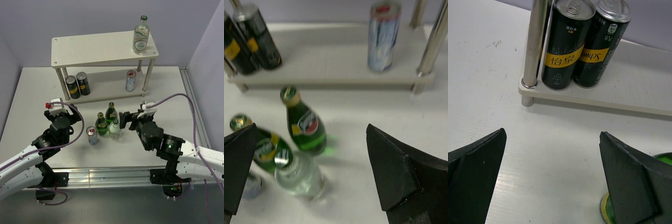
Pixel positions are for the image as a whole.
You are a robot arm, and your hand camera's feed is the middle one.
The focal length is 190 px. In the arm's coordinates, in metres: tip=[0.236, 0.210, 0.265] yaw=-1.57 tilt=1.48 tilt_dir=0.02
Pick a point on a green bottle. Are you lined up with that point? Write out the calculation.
Green bottle: pixel (304, 122)
Going straight down, the gripper lands at: (342, 192)
Error right in the picture ≈ -0.043 m
Error up in the picture ≈ 0.082 m
Picture right, in the arm's axes = (cos(yaw), sin(yaw)) = (cos(-1.57), sin(-1.57)) = (0.001, -1.000)
Picture up, in the arm's axes = (-sin(yaw), cos(yaw)) = (1.000, 0.001)
Move = error right × picture right + error up × picture up = -0.043 × (0.001, -1.000) + 0.082 × (1.000, 0.001) = (0.082, 0.043) m
New position = tip + move = (0.236, 0.210) + (0.082, 0.043) = (0.318, 0.253) m
Distance to move = √(0.082² + 0.043²) = 0.093 m
Lined up (within 0.02 m)? 0.093 ≥ 0.02, so no
